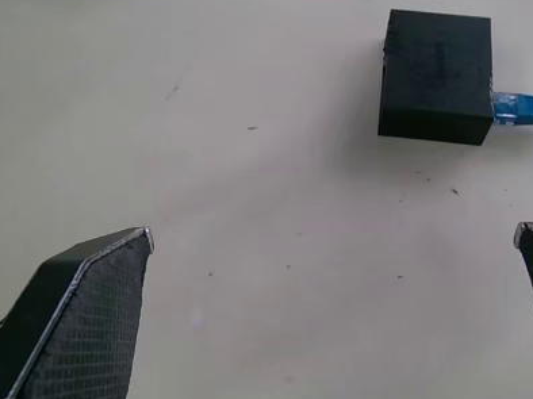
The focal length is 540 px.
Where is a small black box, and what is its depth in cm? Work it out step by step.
Pixel: (434, 99)
Endpoints: (384, 73), (492, 81)
Apparent size = √((492 - 384)² + (81 - 73)²) = 108 px
Physical size ≈ 4.3 cm
Depth = focal length × physical size / apparent size = 540 × 4.3 / 108 = 21.5 cm
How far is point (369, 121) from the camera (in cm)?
22.7
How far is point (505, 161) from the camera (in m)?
0.216
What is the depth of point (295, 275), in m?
0.196
